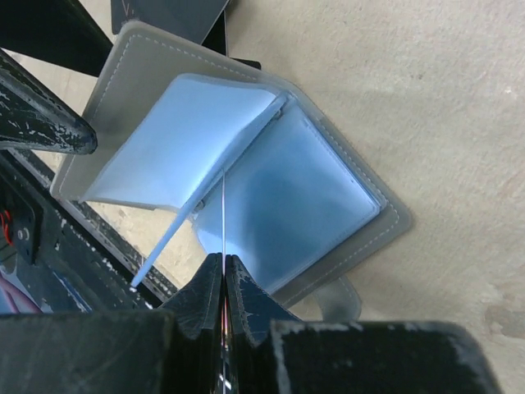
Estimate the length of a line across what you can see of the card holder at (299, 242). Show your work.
Real size ≈ 13.1 cm
Edge pixels: (86, 108), (387, 242)
Apparent size = √((387 − 86)² + (242 − 108)²) = 329 px
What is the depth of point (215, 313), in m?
0.083
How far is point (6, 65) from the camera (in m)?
0.106
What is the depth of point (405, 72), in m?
0.136
